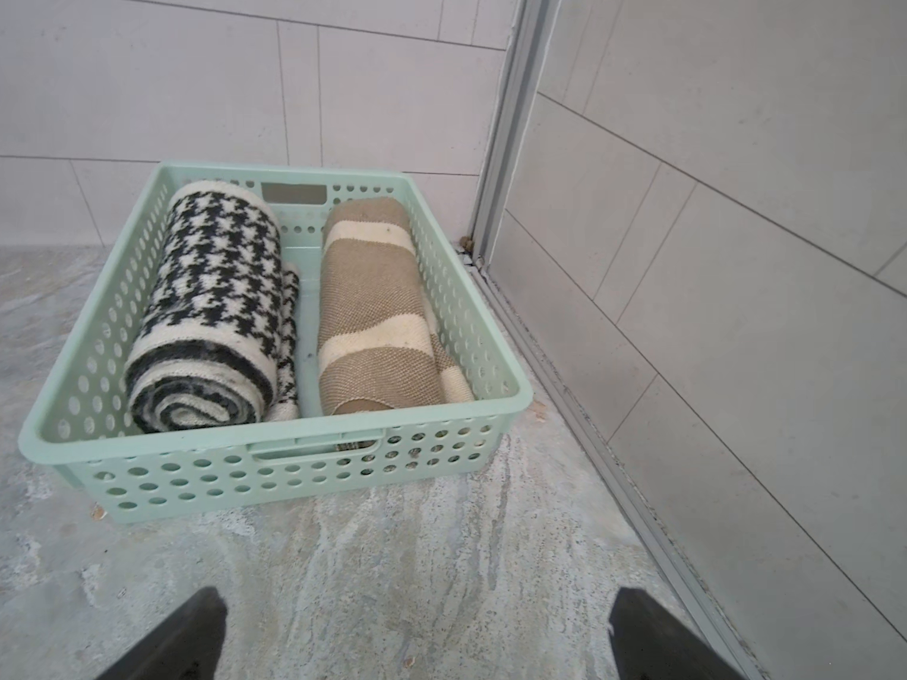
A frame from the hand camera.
* **fingers to the black-and-white houndstooth rolled scarf forward along the gripper's axis (centimetres):** 19.9
* **fingers to the shallow mint-green perforated plastic basket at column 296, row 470 forward along the gripper's axis (centimetres):** 12.4
* **the black-and-white houndstooth rolled scarf lateral offset relative to the gripper (centimetres):** left 14.6
* **the shallow mint-green perforated plastic basket side relative to gripper (left/right):** left
